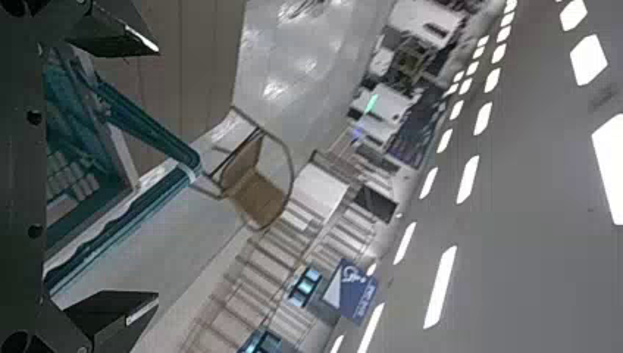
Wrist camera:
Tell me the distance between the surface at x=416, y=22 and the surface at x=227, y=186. roughly 4.7 m
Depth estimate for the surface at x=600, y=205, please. roughly 2.4 m
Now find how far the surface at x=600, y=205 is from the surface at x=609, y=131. roughly 0.7 m
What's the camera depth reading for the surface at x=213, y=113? roughly 0.8 m
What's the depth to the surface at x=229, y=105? roughly 0.8 m
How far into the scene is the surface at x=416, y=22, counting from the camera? roughly 5.2 m
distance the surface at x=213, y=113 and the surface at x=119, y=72 roughly 0.3 m
